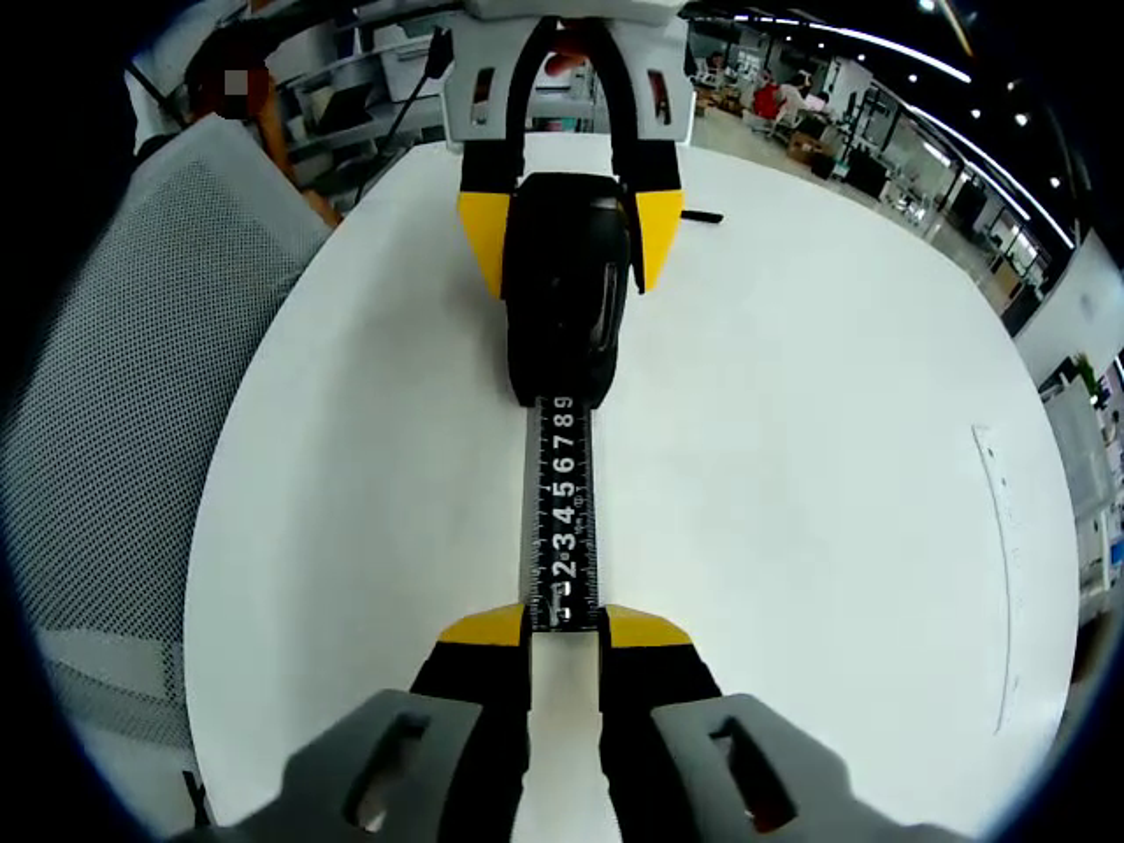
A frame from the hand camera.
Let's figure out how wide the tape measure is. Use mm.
22

